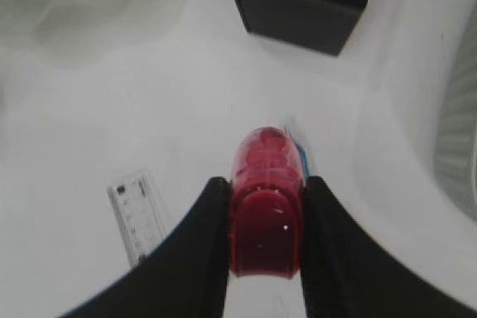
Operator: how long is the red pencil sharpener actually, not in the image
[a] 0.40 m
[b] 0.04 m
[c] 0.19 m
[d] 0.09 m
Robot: b
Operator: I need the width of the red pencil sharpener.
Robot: 0.02 m
